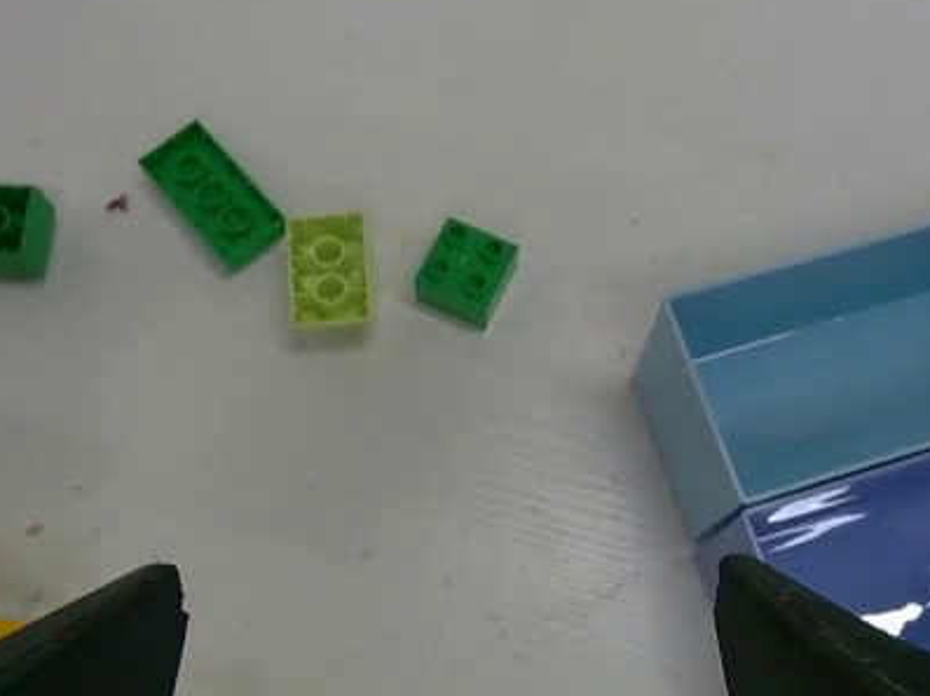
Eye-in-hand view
In this photo, the way the light blue bin at (785, 380) must go, left or right, to reach the dark green brick at (190, 169) is left.
Along the image's vertical axis, the dark green brick at (190, 169) is displaced from the light blue bin at (785, 380) in this direction: up.
